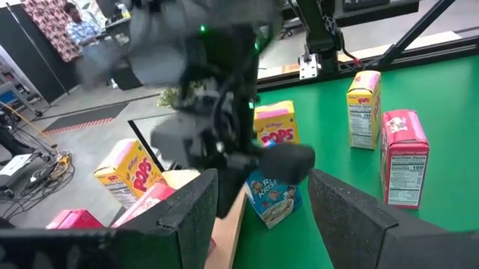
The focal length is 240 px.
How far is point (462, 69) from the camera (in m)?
0.555
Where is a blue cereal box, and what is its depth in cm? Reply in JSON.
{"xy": [275, 198], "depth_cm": 35.8}
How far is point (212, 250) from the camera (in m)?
0.332
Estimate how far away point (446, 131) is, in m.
0.430
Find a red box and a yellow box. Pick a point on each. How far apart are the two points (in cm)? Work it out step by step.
Red box: at (405, 144), depth ≈ 28.3 cm
Yellow box: at (363, 94), depth ≈ 38.9 cm
Offset across the image ≈ 7.8 cm
Depth offset = 38.9 - 28.3 = 10.6 cm
Distance = √(offset across the image² + depth offset²) = √(7.8² + 10.6²) = 13.2 cm
